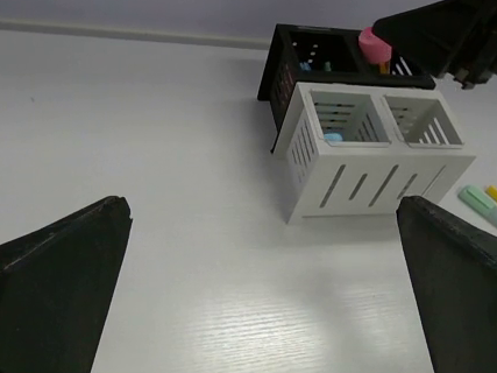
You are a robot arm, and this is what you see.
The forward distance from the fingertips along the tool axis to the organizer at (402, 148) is 221 mm.
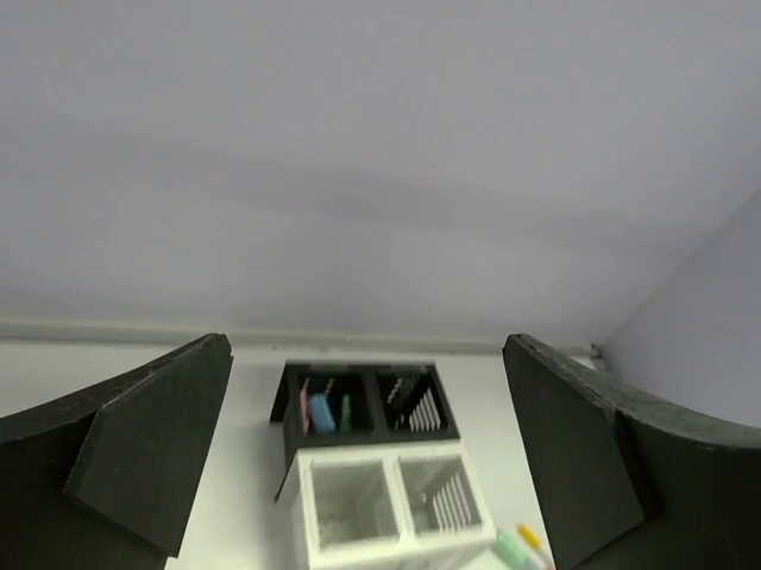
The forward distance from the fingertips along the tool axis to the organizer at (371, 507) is 49 mm.
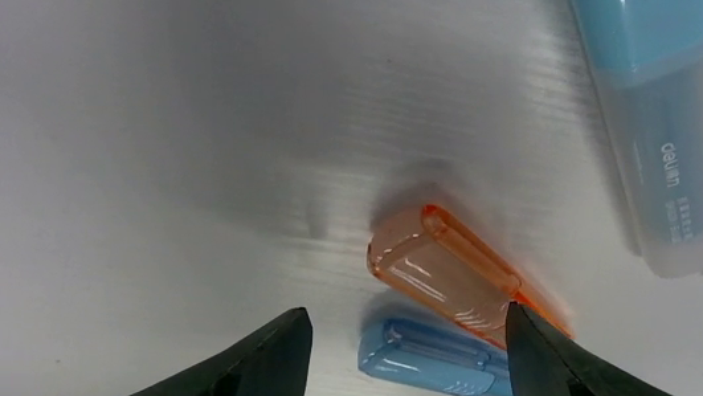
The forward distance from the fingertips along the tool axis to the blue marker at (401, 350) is 8 mm.
